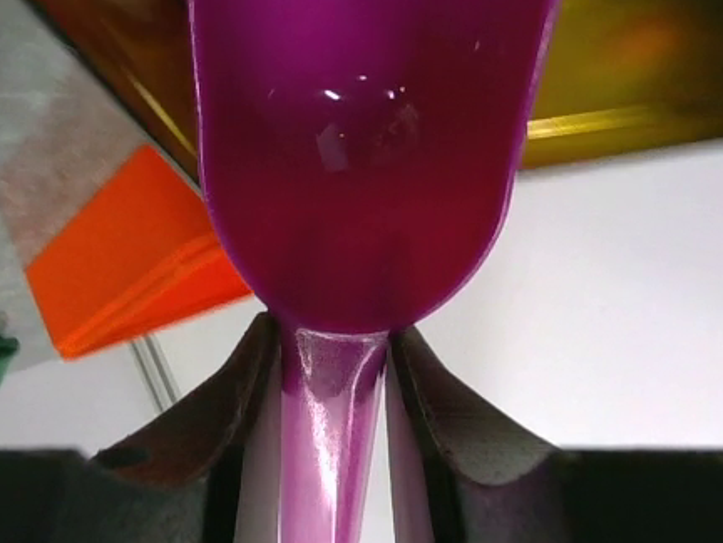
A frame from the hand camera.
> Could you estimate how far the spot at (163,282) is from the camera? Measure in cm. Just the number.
30.6
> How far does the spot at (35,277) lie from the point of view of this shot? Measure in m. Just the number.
0.378
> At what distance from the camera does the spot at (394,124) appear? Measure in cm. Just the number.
12.0
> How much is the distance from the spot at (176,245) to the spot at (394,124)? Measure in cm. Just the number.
19.2
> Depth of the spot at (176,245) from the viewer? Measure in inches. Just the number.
11.4
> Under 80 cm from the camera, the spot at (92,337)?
yes
